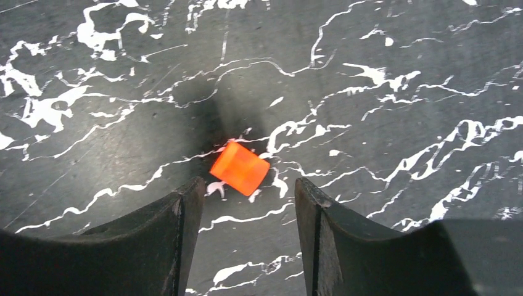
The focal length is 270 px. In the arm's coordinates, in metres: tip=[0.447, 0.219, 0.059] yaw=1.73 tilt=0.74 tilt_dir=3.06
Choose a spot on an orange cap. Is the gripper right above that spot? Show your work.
Orange cap: at (240, 168)
Going straight down, the gripper lands at: (240, 171)
Offset right in the image ~ -0.001 m
Offset up in the image ~ 0.002 m
Image right, in the arm's axes = (cos(yaw), sin(yaw)) = (cos(1.73), sin(1.73)) = (-0.159, 0.987)
Image up, in the arm's axes = (-sin(yaw), cos(yaw)) = (-0.987, -0.159)
Move = offset right * image right + offset up * image up = -0.001 * (-0.159, 0.987) + 0.002 * (-0.987, -0.159) = (-0.002, -0.001) m
Goal = tip + move = (0.447, 0.219) + (-0.002, -0.001) = (0.445, 0.218) m
Length of the move = sqrt((-0.002)**2 + (-0.001)**2) = 0.002 m
Lined up (within 0.02 m)? 0.002 < 0.02, so yes
